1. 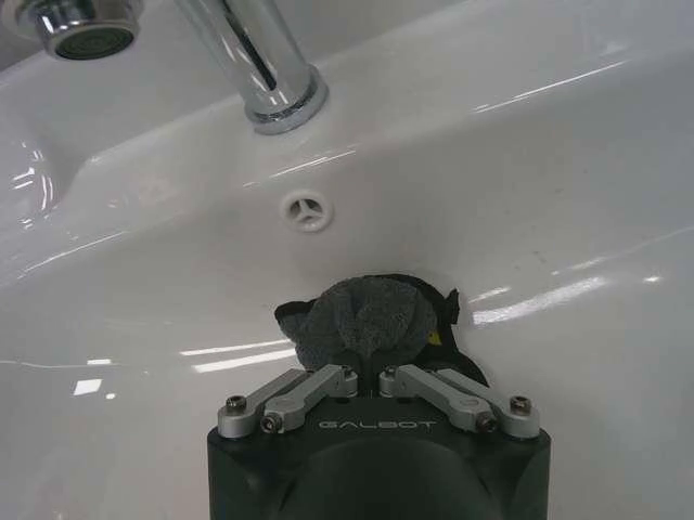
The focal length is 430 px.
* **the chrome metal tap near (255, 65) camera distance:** 22 cm
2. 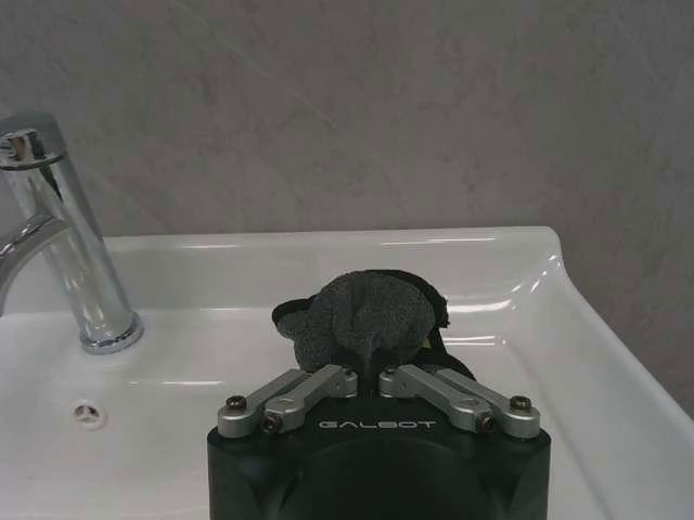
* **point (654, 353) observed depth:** 49 cm
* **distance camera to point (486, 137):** 36 cm
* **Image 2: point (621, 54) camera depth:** 33 cm
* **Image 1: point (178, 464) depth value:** 29 cm
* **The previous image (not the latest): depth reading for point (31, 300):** 29 cm
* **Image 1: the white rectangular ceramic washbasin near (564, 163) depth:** 21 cm
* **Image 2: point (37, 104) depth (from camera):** 34 cm
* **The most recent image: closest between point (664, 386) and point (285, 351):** Point (285, 351)
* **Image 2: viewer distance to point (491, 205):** 39 cm
